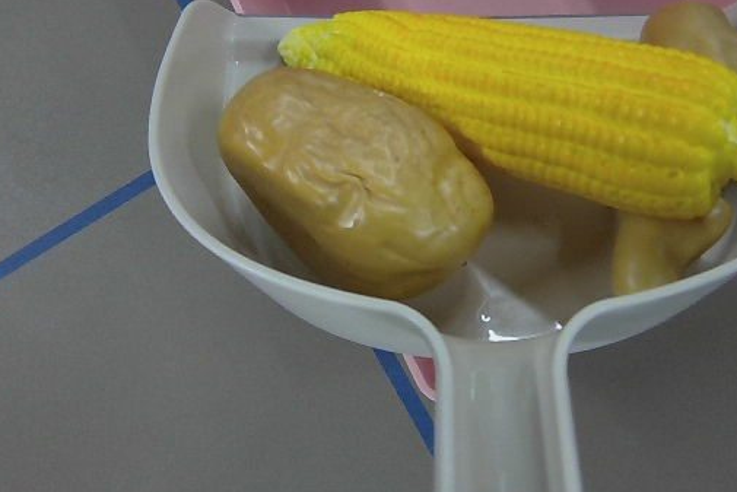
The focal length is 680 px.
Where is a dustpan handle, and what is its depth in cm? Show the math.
Position in the image: (508, 470)
Edge pixels: (437, 431), (572, 431)
Size in pixels = 572 - 437 = 135 px
Actual size: about 2.6 cm
Distance = focal length * actual size / size in pixels = 680 * 2.6 / 135 = 13.1 cm
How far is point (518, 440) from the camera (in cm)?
13.2
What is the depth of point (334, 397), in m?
0.398
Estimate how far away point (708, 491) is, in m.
0.373
